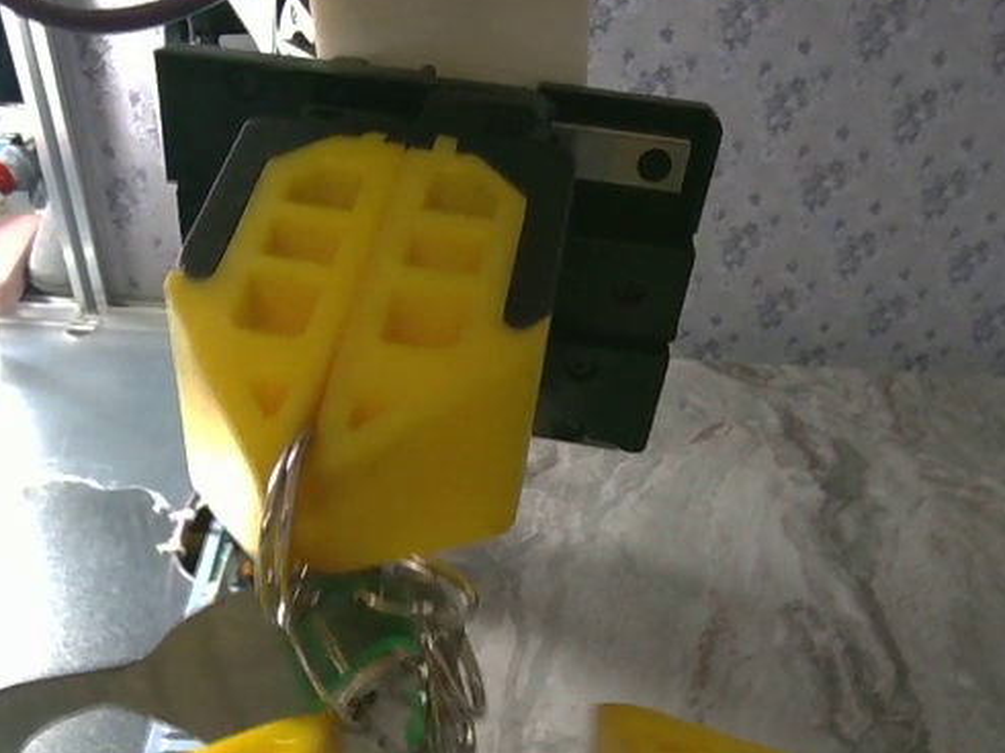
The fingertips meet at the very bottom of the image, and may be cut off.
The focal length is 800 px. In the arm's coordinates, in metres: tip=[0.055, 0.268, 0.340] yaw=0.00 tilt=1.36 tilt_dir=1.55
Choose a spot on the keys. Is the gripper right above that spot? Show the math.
Keys: pixel (394, 694)
Where the gripper would land: below the picture
Gap right in the picture ≈ -0.009 m
Gap up in the picture ≈ 0.013 m
Picture right, in the arm's axes = (cos(yaw), sin(yaw)) = (cos(0.00), sin(0.00)) = (1.000, 0.000)
Picture up, in the arm's axes = (-sin(yaw), cos(yaw)) = (0.000, 1.000)
Move = gap right · picture right + gap up · picture up = -0.009 · (1.000, 0.000) + 0.013 · (0.000, 1.000) = (-0.009, 0.013) m
New position = tip + move = (0.055, 0.268) + (-0.009, 0.013) = (0.046, 0.281) m
Length of the move = √((-0.009)² + 0.013²) = 0.016 m
Lined up (within 0.02 m)? 0.016 < 0.02, so yes
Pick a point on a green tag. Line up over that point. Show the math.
Green tag: pixel (353, 704)
Where the gripper would land: below the picture
Gap right in the picture ≈ -0.014 m
Gap up in the picture ≈ 0.011 m
Picture right, in the arm's axes = (cos(yaw), sin(yaw)) = (cos(0.00), sin(0.00)) = (1.000, 0.000)
Picture up, in the arm's axes = (-sin(yaw), cos(yaw)) = (0.000, 1.000)
Move = gap right · picture right + gap up · picture up = -0.014 · (1.000, 0.000) + 0.011 · (0.000, 1.000) = (-0.014, 0.011) m
New position = tip + move = (0.055, 0.268) + (-0.014, 0.011) = (0.041, 0.279) m
Length of the move = √((-0.014)² + 0.011²) = 0.018 m
Lined up already (within 0.02 m)? 0.018 < 0.02, so yes
